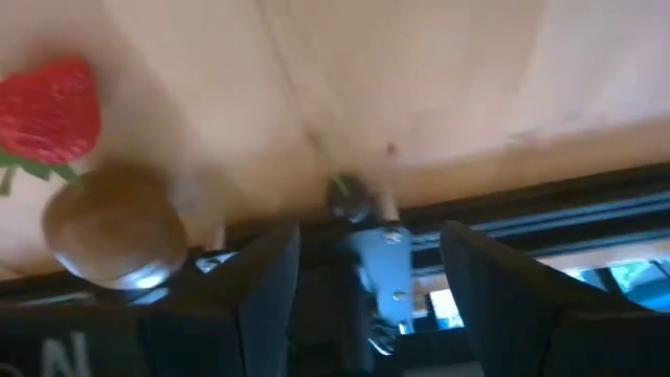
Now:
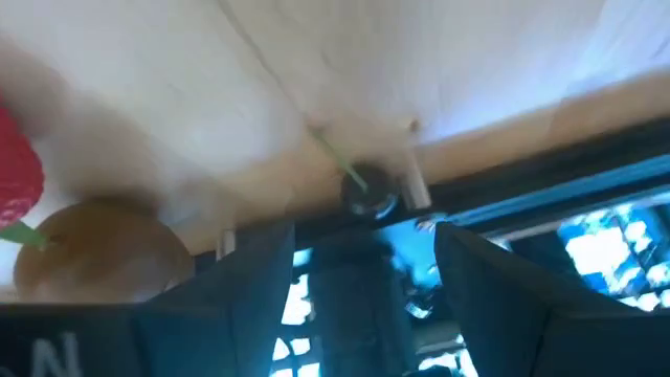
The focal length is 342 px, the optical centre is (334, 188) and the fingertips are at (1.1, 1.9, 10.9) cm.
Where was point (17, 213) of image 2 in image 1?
[80, 151]
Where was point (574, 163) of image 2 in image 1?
[517, 204]
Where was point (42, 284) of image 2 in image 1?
[68, 225]
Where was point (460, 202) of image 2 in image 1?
[420, 226]
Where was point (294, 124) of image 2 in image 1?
[297, 128]
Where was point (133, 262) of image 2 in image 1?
[141, 221]
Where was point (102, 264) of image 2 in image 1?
[118, 217]
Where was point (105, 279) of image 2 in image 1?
[117, 229]
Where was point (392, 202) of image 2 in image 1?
[366, 210]
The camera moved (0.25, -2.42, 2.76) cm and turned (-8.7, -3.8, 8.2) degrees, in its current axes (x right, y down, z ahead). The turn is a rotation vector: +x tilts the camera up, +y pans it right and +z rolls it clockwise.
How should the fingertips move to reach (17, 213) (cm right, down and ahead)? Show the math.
Match in image 1: (80, 151)
Lens distortion: small
Without the rotation = (80, 151) rotated by (8.7, 3.8, -8.2) degrees = (103, 135)
Shift in x = 103 − 17 = 86 px
Pixels from centre = 103 − 334 = -231 px
Depth = (focal length × move right − pixels from centre × move ahead) ÷ shift = (342 × 0.25 − (-231) × 2.76) ÷ 86 = (85.5 − (-637.56)) ÷ 86 = 723.06 ÷ 86 = 8.4 cm
Right of the camera = (x − centre x) × depth ÷ focal length = (17 − 334) × 8.4 ÷ 342 = -7.8 cm
Down from the camera = (y − centre y) × depth ÷ focal length = (213 − 188) × 8.4 ÷ 342 = 0.6 cm
Offset = (right, down, depth) − fingertips = (-7.8, 0.6, 8.4) − (1.1, 1.9, 10.9) = (-8.9, -1.3, -2.5) cm
If I closed now, would that point be between the fingertips? no
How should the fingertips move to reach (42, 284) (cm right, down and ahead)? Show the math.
Match in image 1: (68, 225)
Lens distortion: small
Without the rotation = (68, 225) rotated by (8.7, 3.8, -8.2) degrees = (109, 206)
Shift in y = 206 − 284 = -78 px
Pixels from centre = 206 − 188 = 18 px
Depth = (focal length × move down − pixels from centre × move ahead) ÷ shift = (342 × (-2.42) − 18 × 2.76) ÷ (-78) = (-827.64 − 49.68) ÷ (-78) = -877.32 ÷ (-78) = 11.2 cm
Right of the camera ≈ -9.7 cm
Down from the camera ≈ 3.2 cm
Offset = (right, down, depth) − fingertips = (-9.7, 3.2, 11.2) − (1.1, 1.9, 10.9) = (-10.8, 1.3, 0.3) cm
If I closed now, would that point be between the fingertips? no
